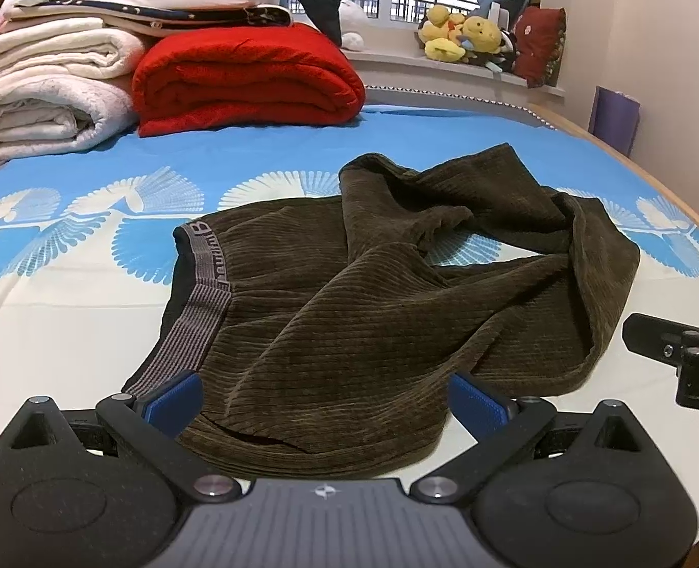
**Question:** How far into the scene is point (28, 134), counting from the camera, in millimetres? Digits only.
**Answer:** 696

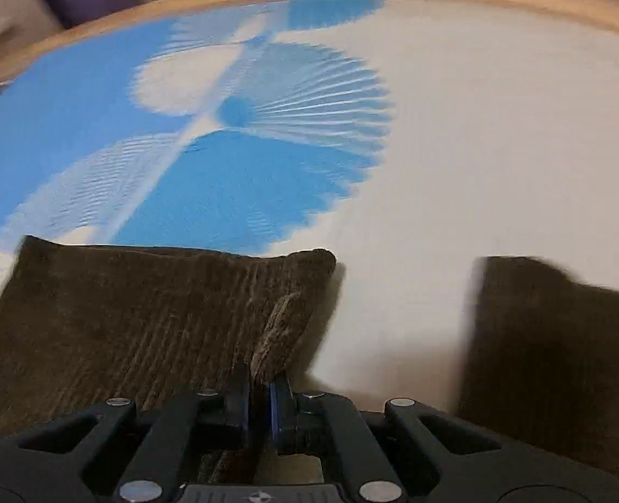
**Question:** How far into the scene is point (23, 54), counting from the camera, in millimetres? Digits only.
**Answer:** 703

